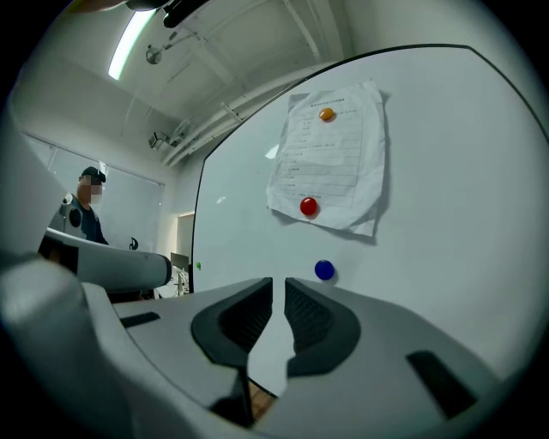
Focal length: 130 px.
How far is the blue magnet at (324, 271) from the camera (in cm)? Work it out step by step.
True span ≈ 3.2 cm
Endpoints: (319, 260), (329, 280)
Span in pixels = √((329 - 319)² + (280 - 260)²) = 22 px
Depth = focal length · true span / span in pixels = 130 · 3.2 / 22 = 18.9 cm
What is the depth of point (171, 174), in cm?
233.8
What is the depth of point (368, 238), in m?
0.15
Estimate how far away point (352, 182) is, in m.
0.17
